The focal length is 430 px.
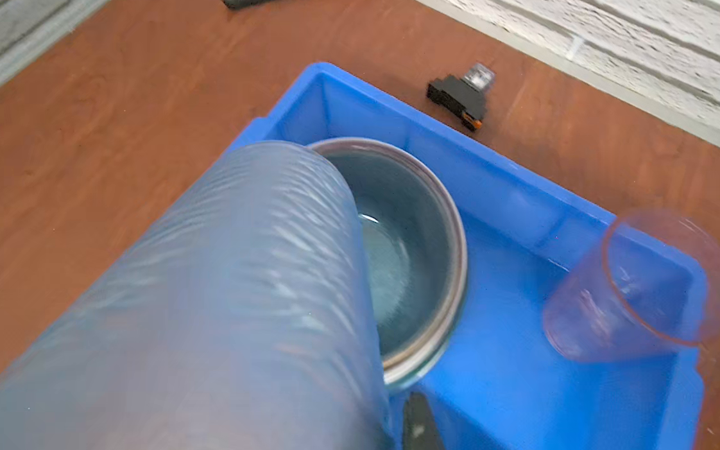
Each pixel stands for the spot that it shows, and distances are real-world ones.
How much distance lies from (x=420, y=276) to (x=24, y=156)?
0.445 m

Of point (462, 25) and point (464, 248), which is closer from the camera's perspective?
point (464, 248)

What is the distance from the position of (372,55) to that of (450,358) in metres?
0.339

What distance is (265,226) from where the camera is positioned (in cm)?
11.0

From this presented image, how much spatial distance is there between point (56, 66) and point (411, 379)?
53.5 centimetres

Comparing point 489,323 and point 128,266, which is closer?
point 128,266

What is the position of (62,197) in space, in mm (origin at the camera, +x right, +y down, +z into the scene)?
(-301, -29, 462)

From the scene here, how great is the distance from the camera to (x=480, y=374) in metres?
0.380

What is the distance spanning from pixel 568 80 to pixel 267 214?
50.0 cm

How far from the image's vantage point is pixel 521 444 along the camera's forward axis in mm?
361

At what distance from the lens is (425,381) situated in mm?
380

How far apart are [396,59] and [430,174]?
27.3 cm

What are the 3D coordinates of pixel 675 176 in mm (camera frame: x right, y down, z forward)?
(347, -50, 448)

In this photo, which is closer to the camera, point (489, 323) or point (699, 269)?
point (699, 269)

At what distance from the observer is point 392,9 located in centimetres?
54.5

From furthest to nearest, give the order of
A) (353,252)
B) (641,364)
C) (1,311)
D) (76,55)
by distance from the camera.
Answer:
1. (76,55)
2. (1,311)
3. (641,364)
4. (353,252)

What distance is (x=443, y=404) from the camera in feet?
1.226

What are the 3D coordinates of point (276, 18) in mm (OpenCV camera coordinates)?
(-108, -252, 544)

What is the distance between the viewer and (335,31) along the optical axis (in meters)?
0.534

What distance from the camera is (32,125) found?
0.495 meters

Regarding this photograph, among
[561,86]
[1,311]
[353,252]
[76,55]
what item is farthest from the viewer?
[76,55]

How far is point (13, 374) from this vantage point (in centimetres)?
7.2

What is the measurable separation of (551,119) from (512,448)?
0.321m
